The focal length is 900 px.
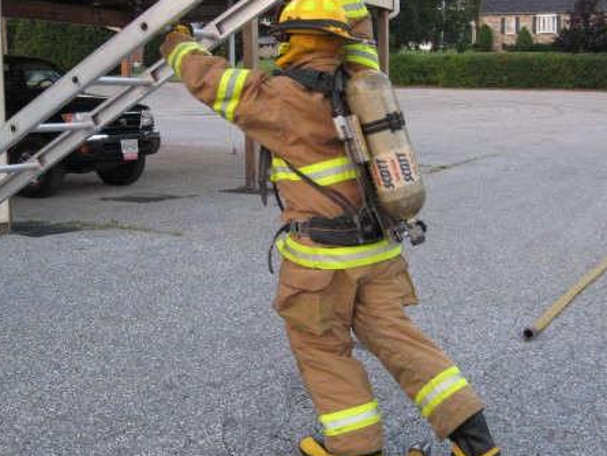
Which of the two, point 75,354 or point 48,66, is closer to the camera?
point 75,354

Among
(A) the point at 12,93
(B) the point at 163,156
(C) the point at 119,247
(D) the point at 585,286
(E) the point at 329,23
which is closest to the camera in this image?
(E) the point at 329,23

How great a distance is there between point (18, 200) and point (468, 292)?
6805 millimetres

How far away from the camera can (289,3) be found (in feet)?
12.1

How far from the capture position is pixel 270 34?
3771 millimetres

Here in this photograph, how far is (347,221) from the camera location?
3.65m

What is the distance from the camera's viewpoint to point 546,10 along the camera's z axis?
8003 centimetres

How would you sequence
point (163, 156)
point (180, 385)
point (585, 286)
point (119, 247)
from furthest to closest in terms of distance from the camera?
point (163, 156) → point (119, 247) → point (585, 286) → point (180, 385)

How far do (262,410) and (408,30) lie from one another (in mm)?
54471

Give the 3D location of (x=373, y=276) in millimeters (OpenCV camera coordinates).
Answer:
(284, 198, 3703)

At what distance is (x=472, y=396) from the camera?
141 inches

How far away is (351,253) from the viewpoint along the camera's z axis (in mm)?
3648

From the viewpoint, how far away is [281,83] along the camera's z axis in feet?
11.7

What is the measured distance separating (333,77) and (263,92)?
279 millimetres

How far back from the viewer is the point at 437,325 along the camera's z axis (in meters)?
5.91

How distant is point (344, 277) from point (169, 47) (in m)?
1.22

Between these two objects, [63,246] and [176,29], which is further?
[63,246]

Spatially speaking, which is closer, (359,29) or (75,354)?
(359,29)

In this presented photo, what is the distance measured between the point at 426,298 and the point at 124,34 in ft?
11.4

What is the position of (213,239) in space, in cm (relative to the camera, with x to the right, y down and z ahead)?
(-88, 11, 879)

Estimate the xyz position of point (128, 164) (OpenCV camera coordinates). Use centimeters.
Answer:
(-251, -91, 1296)

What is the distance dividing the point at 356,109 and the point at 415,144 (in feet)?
54.7

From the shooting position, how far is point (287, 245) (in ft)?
12.4
